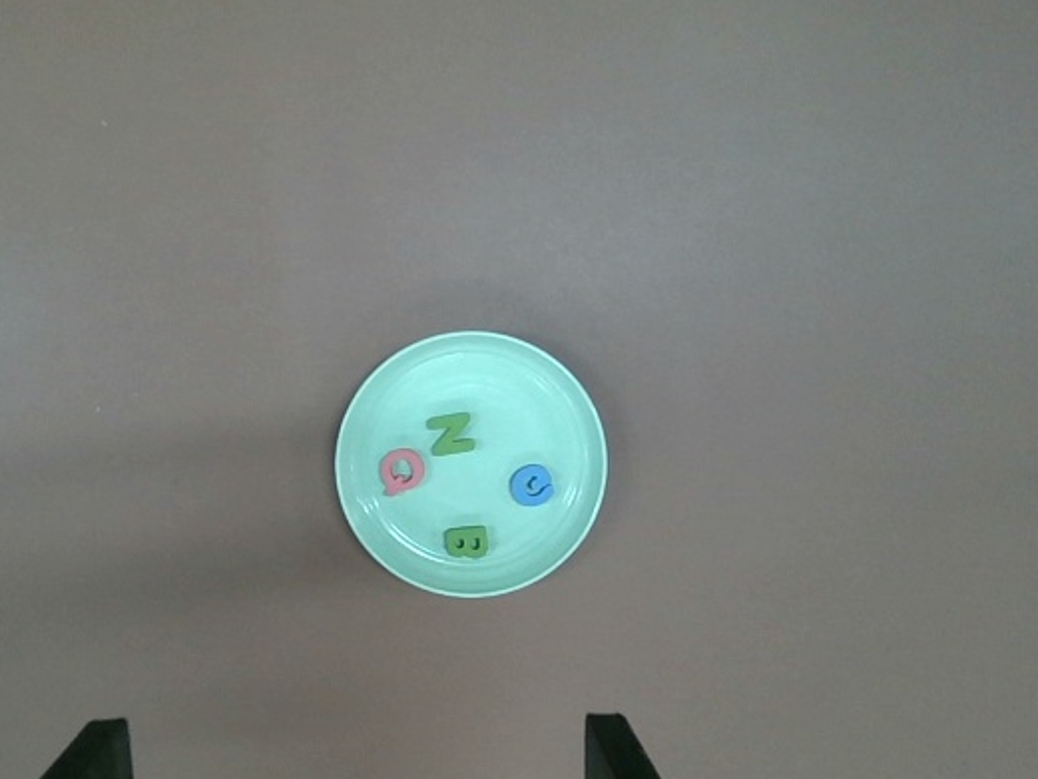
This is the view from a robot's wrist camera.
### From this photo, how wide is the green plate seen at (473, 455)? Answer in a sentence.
The breadth of the green plate seen at (473, 455) is about 19.9cm.

